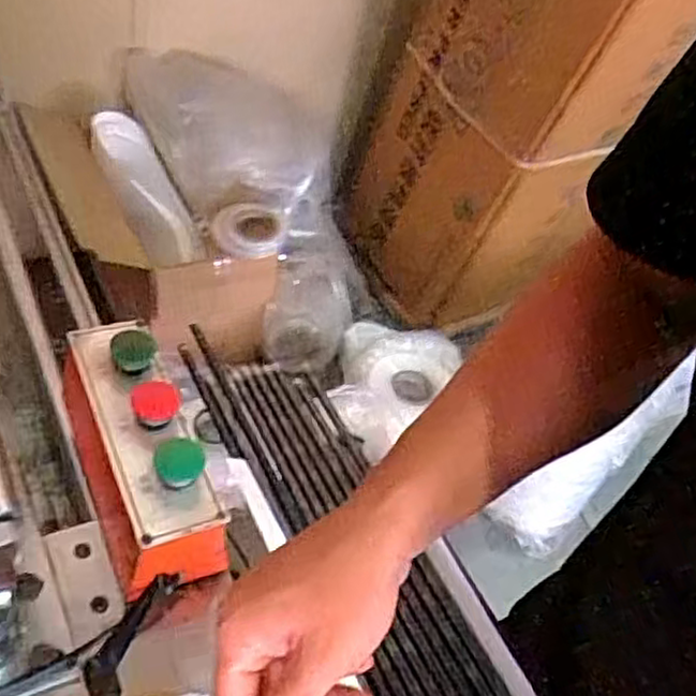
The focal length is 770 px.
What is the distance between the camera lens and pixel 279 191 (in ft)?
5.991

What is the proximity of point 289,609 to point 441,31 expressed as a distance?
5.351 ft

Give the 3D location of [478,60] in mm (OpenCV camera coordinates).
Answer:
(261, -580, 1601)

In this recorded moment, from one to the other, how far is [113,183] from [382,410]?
731mm

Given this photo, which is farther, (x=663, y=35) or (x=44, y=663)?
(x=663, y=35)

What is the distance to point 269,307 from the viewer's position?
5.816ft

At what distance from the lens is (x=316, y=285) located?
1890mm

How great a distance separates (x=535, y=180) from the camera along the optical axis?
5.755ft

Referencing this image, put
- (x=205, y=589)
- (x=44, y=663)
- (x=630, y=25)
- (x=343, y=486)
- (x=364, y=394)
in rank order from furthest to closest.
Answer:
(x=364, y=394) → (x=630, y=25) → (x=343, y=486) → (x=205, y=589) → (x=44, y=663)

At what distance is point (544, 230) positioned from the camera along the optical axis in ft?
6.394

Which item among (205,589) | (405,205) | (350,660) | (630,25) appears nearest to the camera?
(350,660)

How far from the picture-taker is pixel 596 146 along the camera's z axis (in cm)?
172.1

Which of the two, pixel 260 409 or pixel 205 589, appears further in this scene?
pixel 260 409

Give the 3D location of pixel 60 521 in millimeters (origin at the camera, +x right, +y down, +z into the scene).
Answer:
(-286, 173, 745)

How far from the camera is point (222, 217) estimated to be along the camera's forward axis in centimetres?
166.6

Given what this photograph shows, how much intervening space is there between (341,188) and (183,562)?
1.581m

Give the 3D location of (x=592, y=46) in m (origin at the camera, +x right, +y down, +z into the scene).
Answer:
(0.425, -0.529, 1.411)

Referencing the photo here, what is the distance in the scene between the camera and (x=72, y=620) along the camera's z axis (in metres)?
0.592

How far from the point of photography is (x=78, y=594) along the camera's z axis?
61.1 cm

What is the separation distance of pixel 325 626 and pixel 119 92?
178.0 cm

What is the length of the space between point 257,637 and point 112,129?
156.7cm

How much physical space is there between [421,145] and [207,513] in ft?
4.646

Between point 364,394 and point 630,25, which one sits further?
point 364,394
